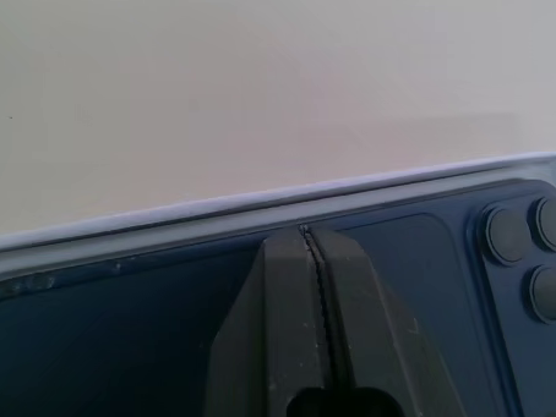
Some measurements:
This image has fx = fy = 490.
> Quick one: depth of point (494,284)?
About 12.6 centimeters
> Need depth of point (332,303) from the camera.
About 6.9 centimeters
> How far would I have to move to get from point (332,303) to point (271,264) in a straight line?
About 1.1 centimeters
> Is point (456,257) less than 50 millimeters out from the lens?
No
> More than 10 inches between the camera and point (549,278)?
No
